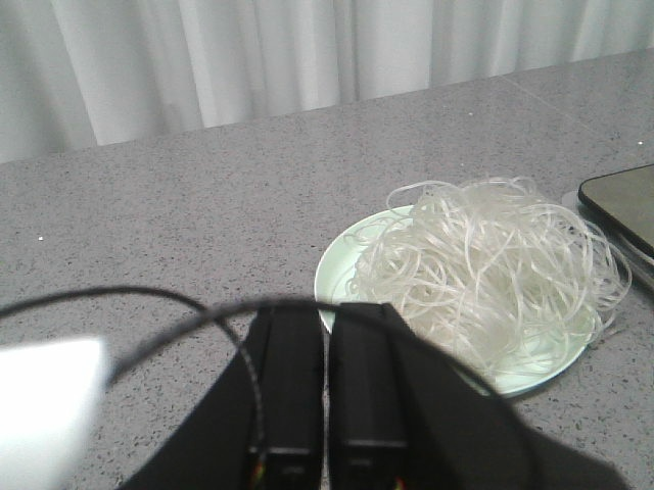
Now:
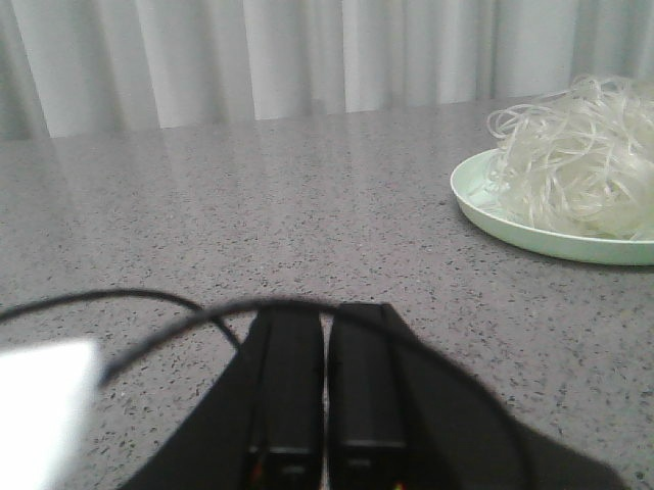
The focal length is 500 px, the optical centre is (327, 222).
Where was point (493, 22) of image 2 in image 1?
[351, 24]
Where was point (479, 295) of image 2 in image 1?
hidden
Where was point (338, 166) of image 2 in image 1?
[197, 240]
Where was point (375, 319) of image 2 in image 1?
on the gripper
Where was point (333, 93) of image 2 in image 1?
[187, 107]
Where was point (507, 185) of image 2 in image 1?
hidden
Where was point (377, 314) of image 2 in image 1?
on the gripper
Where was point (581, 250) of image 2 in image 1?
hidden
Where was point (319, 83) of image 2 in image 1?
[169, 95]
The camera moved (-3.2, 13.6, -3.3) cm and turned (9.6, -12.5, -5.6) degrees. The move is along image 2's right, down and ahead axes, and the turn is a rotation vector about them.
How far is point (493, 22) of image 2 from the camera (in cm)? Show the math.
Same point in image 1: (351, 24)
Lens distortion: small
With the camera's turn undone = (351, 24) rotated by (-9.6, 12.5, 5.6) degrees = (475, 119)
Shift in y = 119 − 22 = 97 px
Pixels from centre = 119 − 222 = -103 px
Depth = (focal length × move down − pixels from centre × move ahead) ÷ shift = (500 × 13.6 − (-103) × (-3.3)) ÷ 97 = (6800 − 339.9) ÷ 97 = 6460.1 ÷ 97 = 66.6 cm
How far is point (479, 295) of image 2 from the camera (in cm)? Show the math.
Same point in image 1: hidden, so can't triangulate
Estimated depth ≈ 26.5 cm
